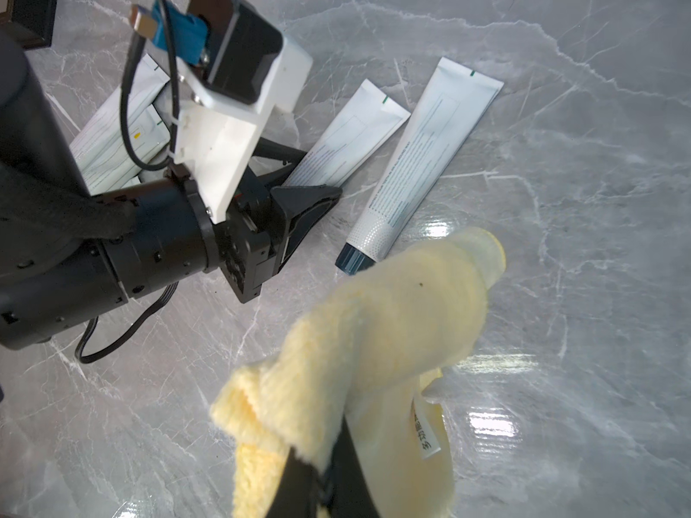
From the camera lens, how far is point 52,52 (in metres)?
0.336

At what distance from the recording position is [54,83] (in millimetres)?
333

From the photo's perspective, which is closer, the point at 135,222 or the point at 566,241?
the point at 135,222

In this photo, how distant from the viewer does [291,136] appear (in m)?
0.258

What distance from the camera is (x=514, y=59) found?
22.1 centimetres

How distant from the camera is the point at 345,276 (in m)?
0.242

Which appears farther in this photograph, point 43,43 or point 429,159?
point 43,43

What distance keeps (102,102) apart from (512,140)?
1.385ft

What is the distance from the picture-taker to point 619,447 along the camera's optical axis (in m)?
0.200

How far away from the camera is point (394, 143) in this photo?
0.238 meters

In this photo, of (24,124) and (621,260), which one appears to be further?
(621,260)

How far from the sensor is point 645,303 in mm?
200

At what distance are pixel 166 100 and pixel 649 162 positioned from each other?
1.339 ft

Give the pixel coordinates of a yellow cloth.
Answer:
(388,322)

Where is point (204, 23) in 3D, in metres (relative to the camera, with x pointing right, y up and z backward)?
(-0.059, 0.092, -0.115)

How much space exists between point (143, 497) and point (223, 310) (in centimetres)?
19.8

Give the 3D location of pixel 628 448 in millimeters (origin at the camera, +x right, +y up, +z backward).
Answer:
(176, -111, -199)

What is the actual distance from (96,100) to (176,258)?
0.304 metres
